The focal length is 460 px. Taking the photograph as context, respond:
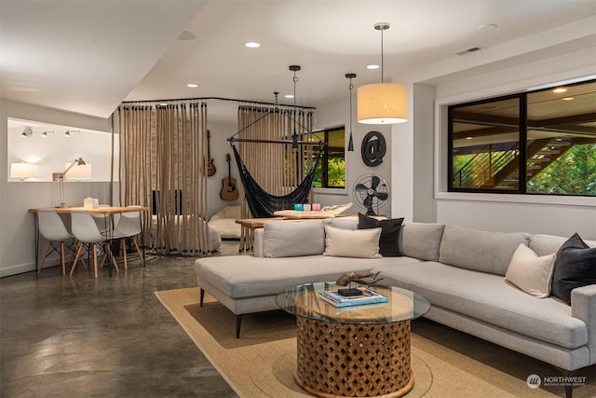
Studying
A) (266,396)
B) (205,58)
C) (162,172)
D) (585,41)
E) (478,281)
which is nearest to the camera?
(266,396)

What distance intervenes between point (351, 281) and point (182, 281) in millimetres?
2944

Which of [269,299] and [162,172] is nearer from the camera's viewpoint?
[269,299]

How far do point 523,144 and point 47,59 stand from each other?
15.2 feet

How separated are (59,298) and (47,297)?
0.14 meters

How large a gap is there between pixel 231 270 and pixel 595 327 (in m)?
2.48

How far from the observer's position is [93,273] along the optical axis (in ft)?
19.1

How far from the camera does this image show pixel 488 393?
99.0 inches

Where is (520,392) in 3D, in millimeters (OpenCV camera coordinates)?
(1213, 1058, 2529)

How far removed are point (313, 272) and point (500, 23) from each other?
8.68 feet

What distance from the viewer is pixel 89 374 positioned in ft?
9.20

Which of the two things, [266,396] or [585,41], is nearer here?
[266,396]

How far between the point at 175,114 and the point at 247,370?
519 cm

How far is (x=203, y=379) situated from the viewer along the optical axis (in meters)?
2.72

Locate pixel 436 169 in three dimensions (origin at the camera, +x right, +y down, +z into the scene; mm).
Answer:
(1730, -373, 5793)

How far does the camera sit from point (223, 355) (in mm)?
3096

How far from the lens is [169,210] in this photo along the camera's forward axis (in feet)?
23.4

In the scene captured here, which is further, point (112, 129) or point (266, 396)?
point (112, 129)

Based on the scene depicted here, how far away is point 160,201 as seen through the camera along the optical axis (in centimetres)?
715

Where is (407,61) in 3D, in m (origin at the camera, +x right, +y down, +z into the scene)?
(1.22, -1.53, 5.16)

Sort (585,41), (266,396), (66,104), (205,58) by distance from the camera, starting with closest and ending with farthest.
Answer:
(266,396) → (585,41) → (205,58) → (66,104)

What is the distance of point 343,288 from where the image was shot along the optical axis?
3.14 m

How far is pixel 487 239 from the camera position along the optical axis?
3711 millimetres
